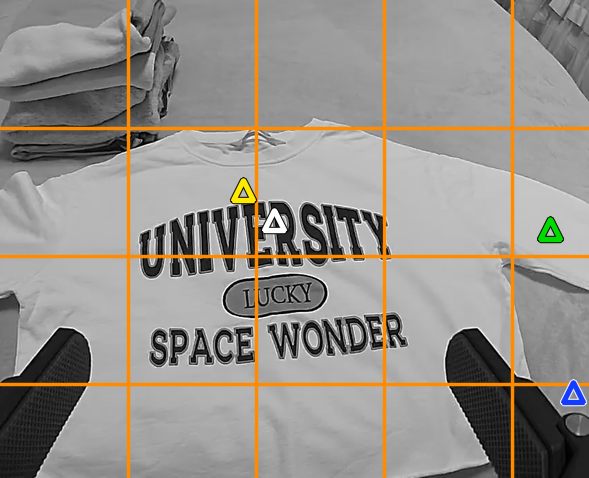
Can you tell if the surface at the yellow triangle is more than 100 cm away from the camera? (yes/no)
No.
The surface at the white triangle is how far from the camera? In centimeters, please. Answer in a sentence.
The camera is 45.4 cm from the surface at the white triangle.
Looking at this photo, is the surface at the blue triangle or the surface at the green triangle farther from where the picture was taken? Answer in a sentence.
The surface at the green triangle is more distant.
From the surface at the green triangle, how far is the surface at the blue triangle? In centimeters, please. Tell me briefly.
Roughly 21.7 cm.
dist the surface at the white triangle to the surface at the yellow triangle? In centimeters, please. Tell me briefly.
About 5.4 cm, straight-line.
